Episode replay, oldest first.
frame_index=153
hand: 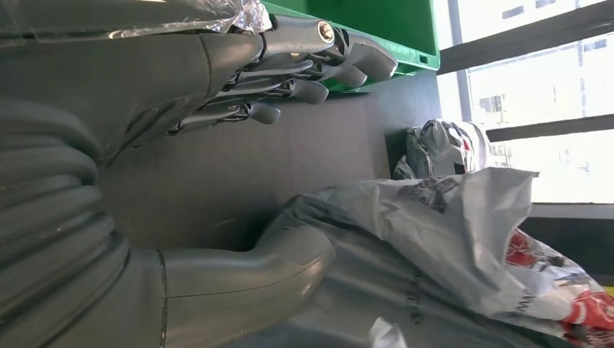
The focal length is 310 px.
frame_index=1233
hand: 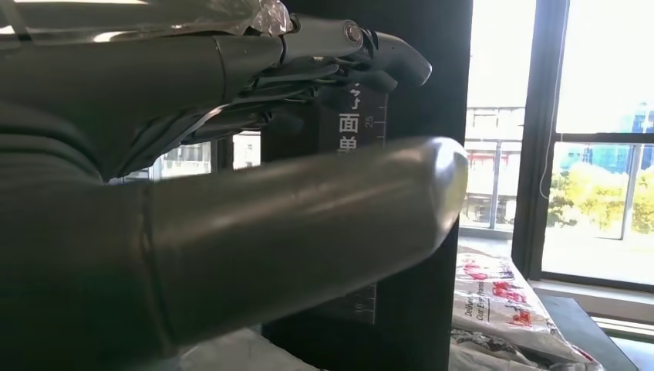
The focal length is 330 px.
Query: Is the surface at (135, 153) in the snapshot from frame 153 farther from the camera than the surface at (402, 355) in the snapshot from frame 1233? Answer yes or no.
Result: No.
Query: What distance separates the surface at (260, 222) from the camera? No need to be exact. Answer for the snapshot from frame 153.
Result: Approximately 25 centimeters.
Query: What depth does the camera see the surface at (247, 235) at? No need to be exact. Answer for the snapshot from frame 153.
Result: Approximately 24 centimeters.
